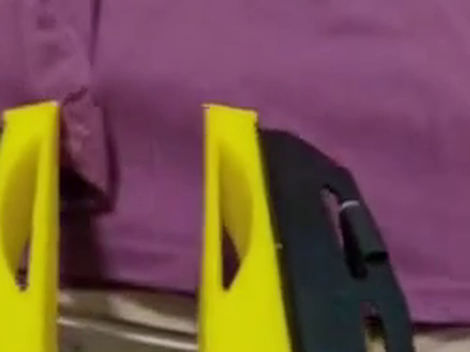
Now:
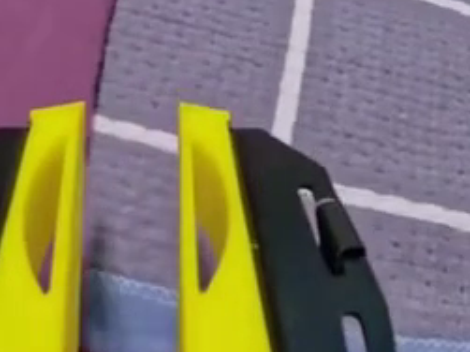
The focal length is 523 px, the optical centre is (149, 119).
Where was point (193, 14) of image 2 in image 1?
out of view
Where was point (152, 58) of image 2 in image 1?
out of view
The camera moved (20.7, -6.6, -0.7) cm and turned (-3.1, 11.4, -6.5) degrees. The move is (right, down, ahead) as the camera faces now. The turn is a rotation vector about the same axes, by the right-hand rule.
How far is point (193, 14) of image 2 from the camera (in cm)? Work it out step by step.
In image 1: out of view, so can't triangulate
Estimated depth ≈ 31.1 cm
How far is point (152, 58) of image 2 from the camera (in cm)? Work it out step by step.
In image 1: out of view, so can't triangulate
Estimated depth ≈ 29.1 cm
